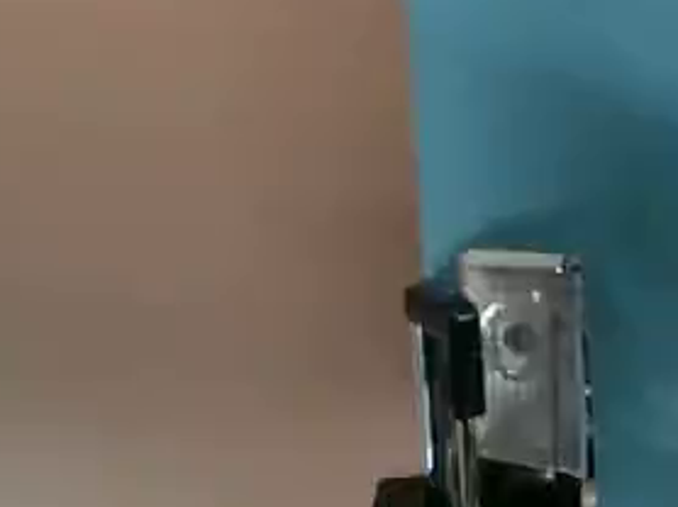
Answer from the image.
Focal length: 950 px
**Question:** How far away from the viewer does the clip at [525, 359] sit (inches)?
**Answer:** Roughly 5.6 in from the viewpoint.

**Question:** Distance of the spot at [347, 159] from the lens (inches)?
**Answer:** The depth is 10.3 in.

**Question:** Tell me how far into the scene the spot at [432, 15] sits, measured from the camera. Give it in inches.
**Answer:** Somewhere near 5.9 in.

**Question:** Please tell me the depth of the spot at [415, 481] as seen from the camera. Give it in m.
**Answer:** Approximately 0.150 m.

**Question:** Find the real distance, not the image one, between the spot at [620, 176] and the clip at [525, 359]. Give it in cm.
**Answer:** The distance is about 3.2 cm.

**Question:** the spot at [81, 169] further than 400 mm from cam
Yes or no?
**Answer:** no

